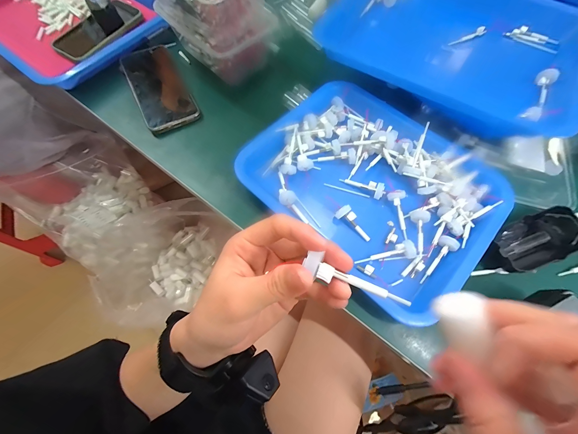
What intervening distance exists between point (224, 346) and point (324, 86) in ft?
1.14

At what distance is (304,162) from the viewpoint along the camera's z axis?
32.2 centimetres

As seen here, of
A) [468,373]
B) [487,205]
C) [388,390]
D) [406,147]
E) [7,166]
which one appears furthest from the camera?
[7,166]

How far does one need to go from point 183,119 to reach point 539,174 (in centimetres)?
49.1

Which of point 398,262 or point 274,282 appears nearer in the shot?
point 274,282

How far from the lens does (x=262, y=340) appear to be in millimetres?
382

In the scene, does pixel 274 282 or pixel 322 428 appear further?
pixel 322 428

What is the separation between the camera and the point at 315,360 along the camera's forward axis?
1.228 feet

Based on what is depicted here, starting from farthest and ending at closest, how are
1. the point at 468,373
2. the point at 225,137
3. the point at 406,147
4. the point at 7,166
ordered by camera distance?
the point at 7,166
the point at 225,137
the point at 406,147
the point at 468,373

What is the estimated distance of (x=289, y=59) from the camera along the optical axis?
0.40m

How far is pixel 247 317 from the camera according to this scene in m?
0.15

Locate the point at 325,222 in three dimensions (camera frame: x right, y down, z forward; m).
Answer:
(0.045, 0.007, 0.302)

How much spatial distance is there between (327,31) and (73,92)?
0.40m

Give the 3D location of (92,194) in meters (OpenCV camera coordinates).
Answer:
(-0.568, -0.066, 0.708)

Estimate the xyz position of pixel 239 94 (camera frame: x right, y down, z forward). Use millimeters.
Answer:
(-77, -191, 382)

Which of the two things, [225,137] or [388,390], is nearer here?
[388,390]

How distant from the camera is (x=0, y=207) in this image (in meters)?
0.71

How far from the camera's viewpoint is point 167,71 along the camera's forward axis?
15.13 inches

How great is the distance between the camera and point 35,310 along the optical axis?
104.4cm

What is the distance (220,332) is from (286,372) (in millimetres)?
281

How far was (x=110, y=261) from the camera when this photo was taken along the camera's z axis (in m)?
0.77

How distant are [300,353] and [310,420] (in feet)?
0.27

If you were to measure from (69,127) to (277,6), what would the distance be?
2.113 ft
